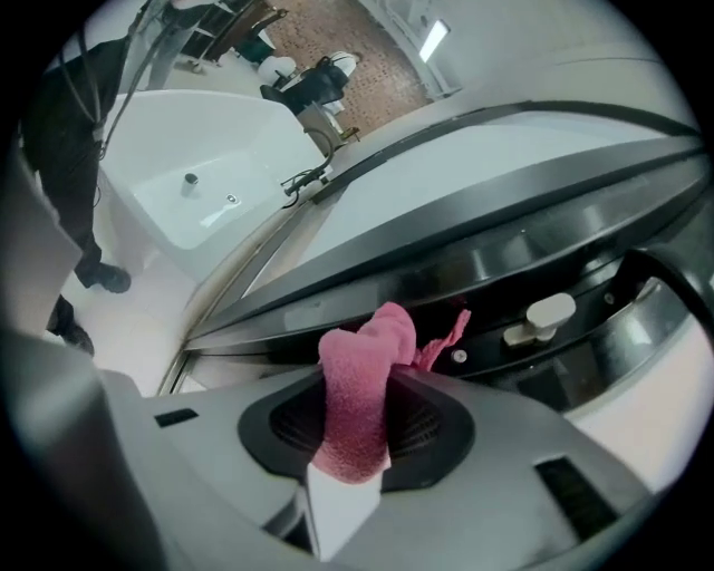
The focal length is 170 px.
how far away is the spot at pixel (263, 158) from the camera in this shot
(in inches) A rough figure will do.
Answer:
Around 40 in.
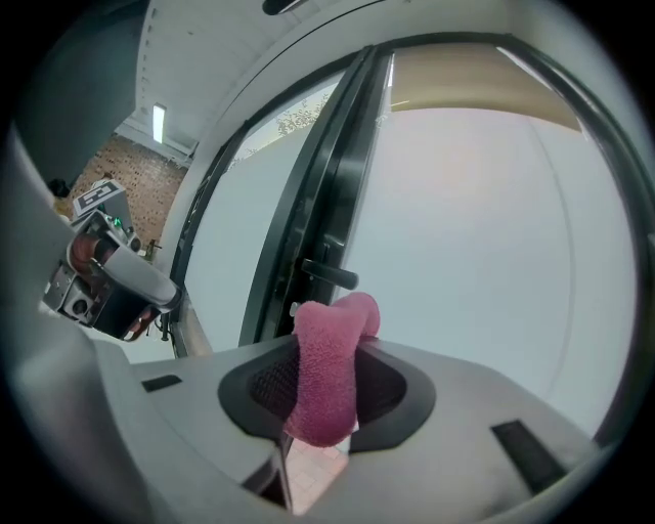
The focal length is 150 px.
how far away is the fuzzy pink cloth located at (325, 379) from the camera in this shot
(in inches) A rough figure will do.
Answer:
Around 3 in.
